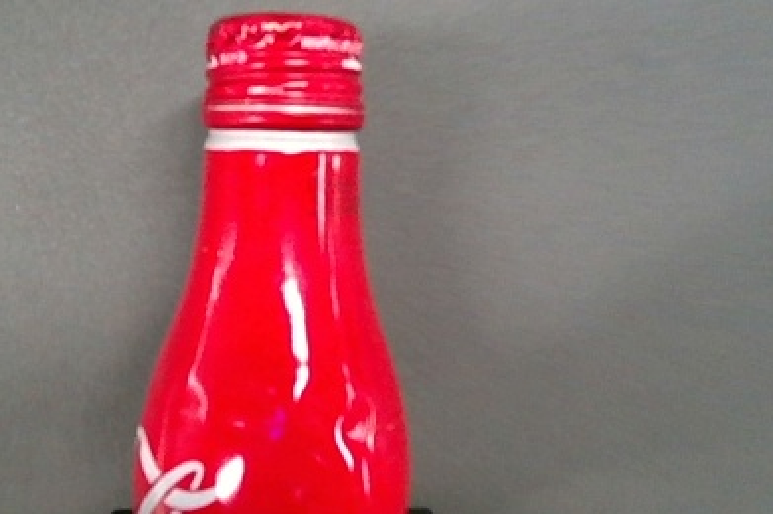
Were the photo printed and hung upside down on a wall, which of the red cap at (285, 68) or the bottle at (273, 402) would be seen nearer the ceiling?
the bottle

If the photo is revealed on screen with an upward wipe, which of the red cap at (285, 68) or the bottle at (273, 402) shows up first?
the bottle

